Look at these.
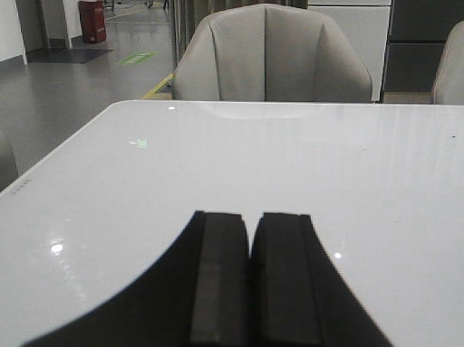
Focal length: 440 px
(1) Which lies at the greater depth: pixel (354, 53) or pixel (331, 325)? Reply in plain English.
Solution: It would be pixel (354, 53).
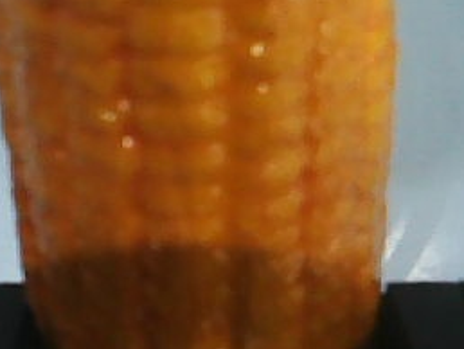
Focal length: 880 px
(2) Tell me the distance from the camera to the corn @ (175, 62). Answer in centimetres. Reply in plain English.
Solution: About 8.3 cm from the camera.
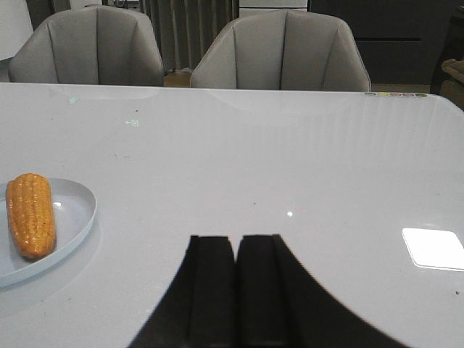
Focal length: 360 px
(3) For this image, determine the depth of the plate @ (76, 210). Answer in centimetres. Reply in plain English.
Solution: About 44.1 cm.
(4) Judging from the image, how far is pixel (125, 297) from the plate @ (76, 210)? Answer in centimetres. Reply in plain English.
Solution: About 16.5 cm, straight-line.
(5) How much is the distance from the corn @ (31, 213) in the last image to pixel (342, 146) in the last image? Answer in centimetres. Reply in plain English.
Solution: Just about 45.6 cm.
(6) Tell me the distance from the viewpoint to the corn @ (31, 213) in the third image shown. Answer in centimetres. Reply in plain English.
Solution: Estimated at 37.3 cm.
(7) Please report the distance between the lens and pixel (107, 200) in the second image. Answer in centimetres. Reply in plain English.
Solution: It's about 9.1 cm away.
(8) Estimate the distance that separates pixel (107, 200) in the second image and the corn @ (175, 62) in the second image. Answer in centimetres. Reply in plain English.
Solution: Looks like 1.7 cm.
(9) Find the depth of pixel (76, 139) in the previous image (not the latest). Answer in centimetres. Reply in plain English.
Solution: Its depth is about 8.9 cm.
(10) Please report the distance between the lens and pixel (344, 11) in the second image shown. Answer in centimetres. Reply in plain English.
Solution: Close to 8.7 cm.
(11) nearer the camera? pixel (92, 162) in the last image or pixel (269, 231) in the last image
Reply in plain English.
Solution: pixel (269, 231) in the last image
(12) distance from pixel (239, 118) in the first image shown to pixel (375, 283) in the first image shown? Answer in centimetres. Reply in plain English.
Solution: Estimated: 47.2 cm.
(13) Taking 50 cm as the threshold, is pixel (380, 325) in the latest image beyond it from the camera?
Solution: No
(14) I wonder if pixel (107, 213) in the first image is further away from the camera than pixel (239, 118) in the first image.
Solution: No
